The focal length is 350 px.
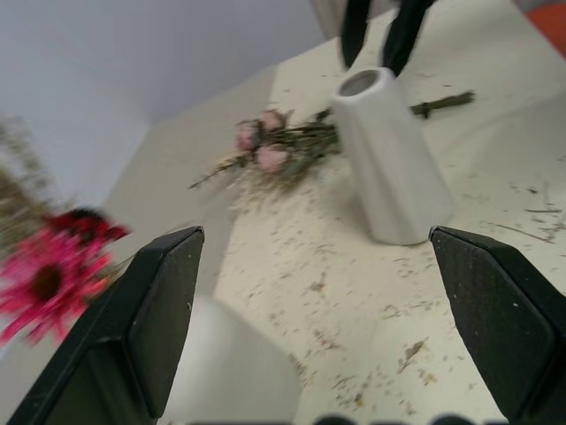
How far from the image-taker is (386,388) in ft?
0.76

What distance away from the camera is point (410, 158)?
242 mm

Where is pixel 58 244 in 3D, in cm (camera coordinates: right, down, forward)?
(-10.9, 1.4, 16.5)

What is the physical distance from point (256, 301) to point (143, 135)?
705mm

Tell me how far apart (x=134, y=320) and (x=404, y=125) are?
0.21 m

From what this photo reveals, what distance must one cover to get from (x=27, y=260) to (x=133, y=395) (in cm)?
13.0

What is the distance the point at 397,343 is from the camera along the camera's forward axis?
0.810ft

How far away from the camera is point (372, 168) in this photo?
0.24 metres

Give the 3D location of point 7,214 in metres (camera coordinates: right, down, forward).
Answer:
(-0.134, -0.001, 0.165)

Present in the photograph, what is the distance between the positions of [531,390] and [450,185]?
27.6 cm

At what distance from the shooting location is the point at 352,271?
1.006ft

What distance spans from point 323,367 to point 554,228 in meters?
0.20

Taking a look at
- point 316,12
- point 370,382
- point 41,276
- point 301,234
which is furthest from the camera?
point 316,12

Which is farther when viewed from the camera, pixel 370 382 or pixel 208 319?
pixel 370 382

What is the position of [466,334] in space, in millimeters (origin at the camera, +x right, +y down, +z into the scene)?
(46, 30, 87)

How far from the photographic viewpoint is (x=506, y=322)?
69 mm

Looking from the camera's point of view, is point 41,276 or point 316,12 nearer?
point 41,276

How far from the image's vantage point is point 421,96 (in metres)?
0.42

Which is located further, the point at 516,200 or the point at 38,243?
the point at 516,200

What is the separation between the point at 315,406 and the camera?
0.810ft

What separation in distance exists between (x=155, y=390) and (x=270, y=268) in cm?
29.0

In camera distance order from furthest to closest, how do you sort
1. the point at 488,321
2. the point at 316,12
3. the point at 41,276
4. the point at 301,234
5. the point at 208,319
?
the point at 316,12, the point at 301,234, the point at 208,319, the point at 41,276, the point at 488,321

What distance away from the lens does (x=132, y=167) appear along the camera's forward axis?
31.14 inches
